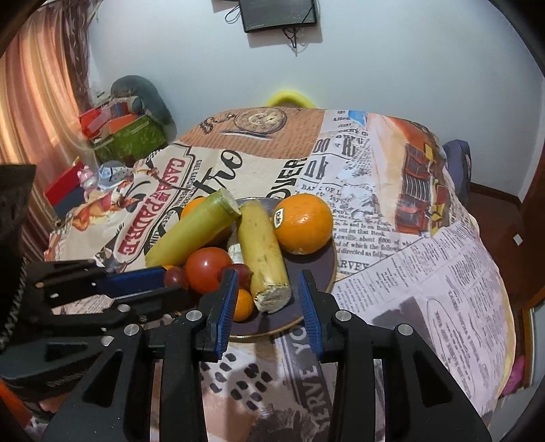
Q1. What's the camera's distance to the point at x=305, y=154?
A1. 0.380 metres

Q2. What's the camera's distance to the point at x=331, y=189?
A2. 0.309 metres

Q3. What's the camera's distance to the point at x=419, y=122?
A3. 0.903 metres

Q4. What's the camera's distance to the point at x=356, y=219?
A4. 0.259 metres

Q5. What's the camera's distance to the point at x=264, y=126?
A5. 0.467 metres

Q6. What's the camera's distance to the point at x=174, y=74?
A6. 1.085 metres

